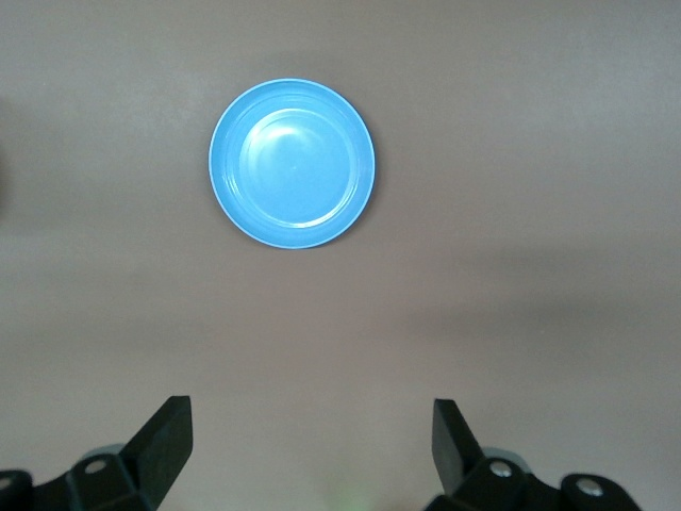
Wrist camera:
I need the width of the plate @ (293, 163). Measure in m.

It measures about 0.203 m.

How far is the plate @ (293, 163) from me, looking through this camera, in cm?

It's 51.1 cm away.

